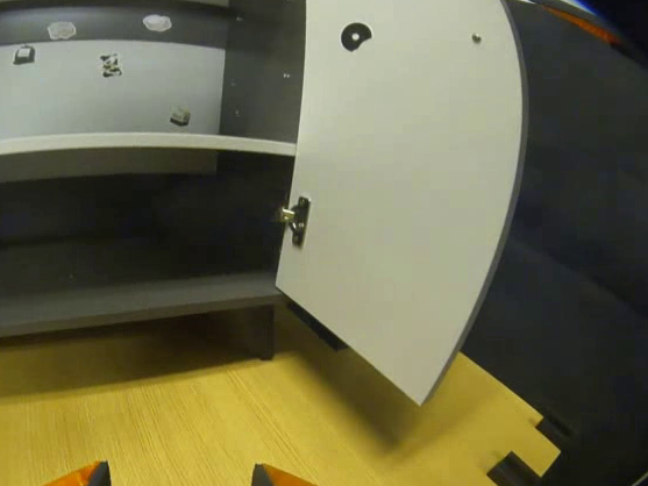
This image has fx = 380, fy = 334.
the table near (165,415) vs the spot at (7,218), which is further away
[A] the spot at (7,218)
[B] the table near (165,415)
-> A
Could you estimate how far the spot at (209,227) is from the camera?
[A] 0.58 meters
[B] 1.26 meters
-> A
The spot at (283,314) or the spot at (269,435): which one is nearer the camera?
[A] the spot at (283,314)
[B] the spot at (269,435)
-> B
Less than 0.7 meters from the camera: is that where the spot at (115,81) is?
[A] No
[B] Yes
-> B
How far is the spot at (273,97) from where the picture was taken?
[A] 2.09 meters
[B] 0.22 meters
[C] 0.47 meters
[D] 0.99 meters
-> C
